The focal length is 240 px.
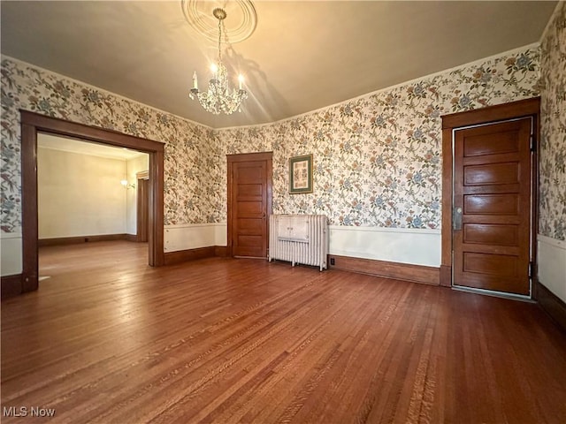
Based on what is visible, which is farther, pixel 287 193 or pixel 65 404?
pixel 287 193

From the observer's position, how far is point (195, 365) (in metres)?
1.51

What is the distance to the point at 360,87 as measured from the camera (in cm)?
345

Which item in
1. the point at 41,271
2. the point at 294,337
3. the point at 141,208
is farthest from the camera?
the point at 141,208

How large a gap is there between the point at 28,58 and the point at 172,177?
2.20 metres

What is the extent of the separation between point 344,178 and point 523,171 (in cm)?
208

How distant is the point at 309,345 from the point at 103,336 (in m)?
1.60

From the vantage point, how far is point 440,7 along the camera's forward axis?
2.07 m

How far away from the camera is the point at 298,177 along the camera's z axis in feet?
14.5

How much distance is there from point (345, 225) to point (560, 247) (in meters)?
2.30

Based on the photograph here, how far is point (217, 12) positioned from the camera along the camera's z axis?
2.11 metres

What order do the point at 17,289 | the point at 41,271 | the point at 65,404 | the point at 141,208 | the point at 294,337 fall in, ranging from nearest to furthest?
the point at 65,404, the point at 294,337, the point at 17,289, the point at 41,271, the point at 141,208

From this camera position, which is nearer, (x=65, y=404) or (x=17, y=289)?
(x=65, y=404)

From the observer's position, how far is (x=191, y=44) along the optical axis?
2.51 meters

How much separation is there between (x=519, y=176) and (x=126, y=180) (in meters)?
9.46

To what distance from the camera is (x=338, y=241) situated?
13.0 feet

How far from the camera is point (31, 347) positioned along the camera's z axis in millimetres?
1700

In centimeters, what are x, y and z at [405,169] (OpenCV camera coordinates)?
(171, -60, 333)

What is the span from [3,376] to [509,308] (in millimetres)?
4004

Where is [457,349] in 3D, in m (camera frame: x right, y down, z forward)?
(1.23, 0.97, 1.69)

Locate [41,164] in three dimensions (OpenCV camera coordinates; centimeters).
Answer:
(-652, -127, 645)

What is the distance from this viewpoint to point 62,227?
22.2ft

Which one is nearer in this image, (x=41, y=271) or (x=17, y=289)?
(x=17, y=289)
